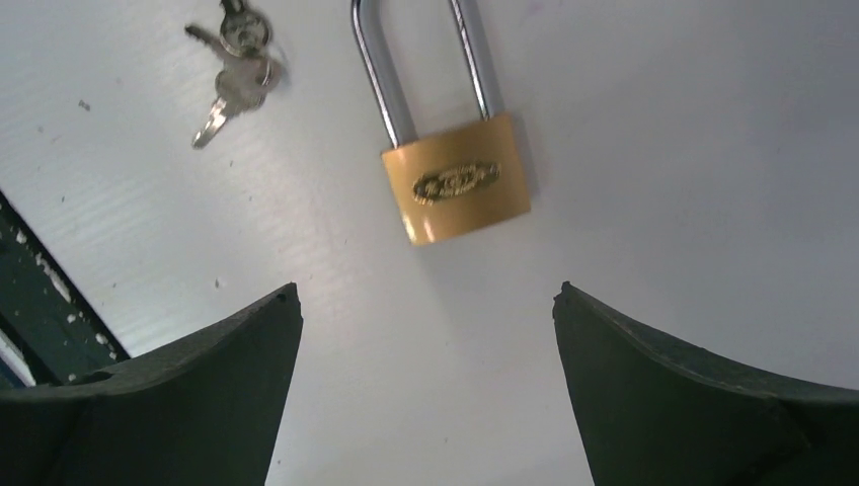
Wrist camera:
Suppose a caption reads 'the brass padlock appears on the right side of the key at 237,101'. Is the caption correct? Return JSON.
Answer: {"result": "yes"}
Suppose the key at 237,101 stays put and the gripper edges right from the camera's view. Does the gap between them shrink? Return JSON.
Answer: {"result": "no"}
